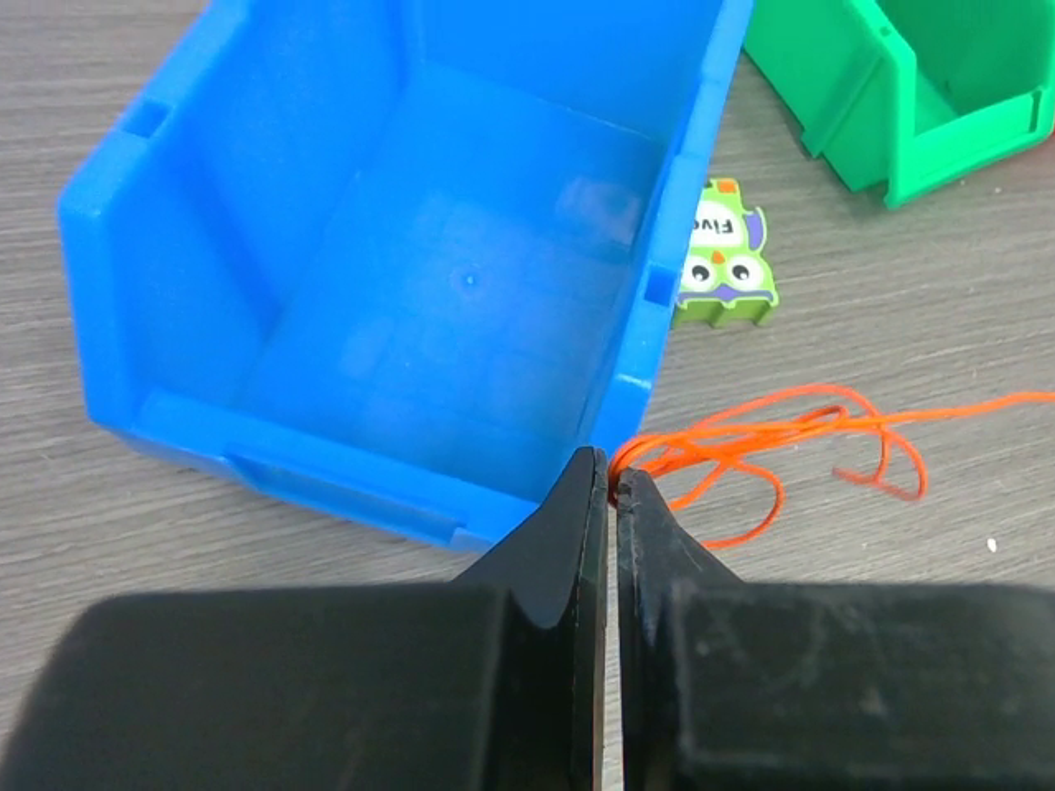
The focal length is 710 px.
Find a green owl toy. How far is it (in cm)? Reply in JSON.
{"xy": [727, 292], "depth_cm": 31.0}
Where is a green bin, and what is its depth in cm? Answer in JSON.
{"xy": [902, 107], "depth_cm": 31.4}
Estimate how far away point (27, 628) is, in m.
0.227
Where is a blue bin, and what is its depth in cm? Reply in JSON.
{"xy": [378, 205], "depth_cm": 31.0}
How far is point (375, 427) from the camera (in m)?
0.272
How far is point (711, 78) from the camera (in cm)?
22.8
